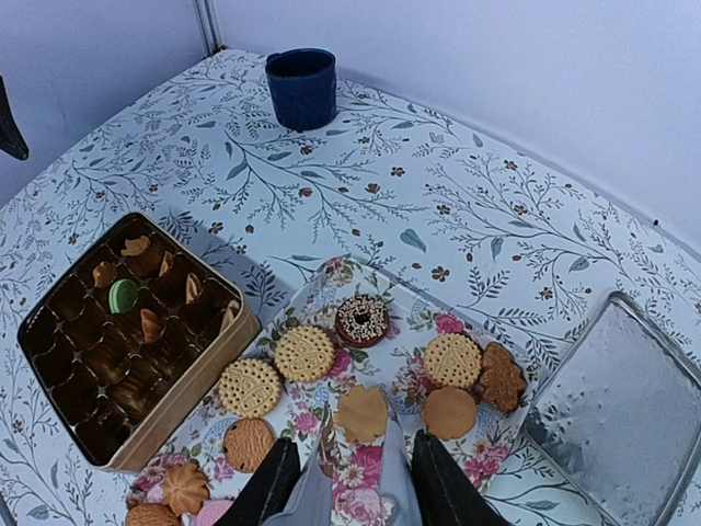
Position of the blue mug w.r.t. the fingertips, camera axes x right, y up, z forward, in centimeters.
[-5.1, 23.8, 35.6]
